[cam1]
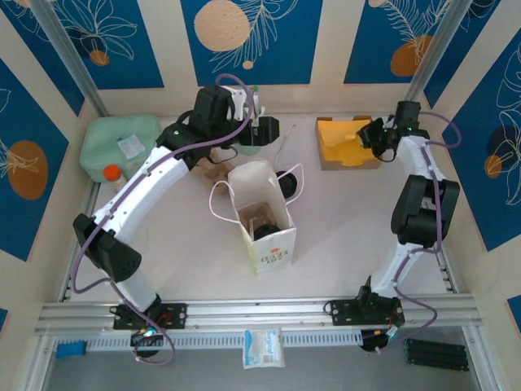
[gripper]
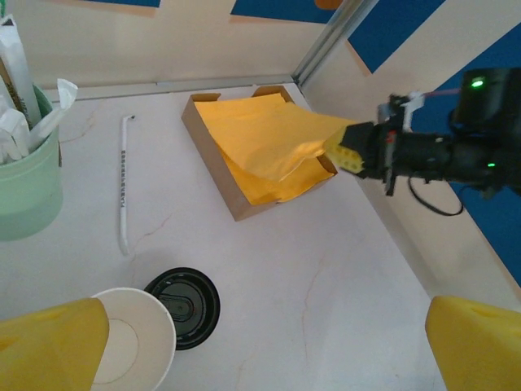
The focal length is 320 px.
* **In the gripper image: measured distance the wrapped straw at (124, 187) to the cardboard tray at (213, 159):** 13.7 cm
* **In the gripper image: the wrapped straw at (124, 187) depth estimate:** 43.6 cm
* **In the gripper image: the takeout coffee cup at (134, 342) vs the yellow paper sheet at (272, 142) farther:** the yellow paper sheet
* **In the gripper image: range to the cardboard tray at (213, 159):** 49.8 cm
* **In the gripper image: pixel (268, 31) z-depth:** 60.9 cm
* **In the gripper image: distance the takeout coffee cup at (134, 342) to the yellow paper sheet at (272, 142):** 35.9 cm
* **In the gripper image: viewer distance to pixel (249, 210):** 46.8 cm
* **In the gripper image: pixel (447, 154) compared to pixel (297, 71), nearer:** pixel (447, 154)
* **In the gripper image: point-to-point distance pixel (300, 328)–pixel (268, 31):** 53.0 cm
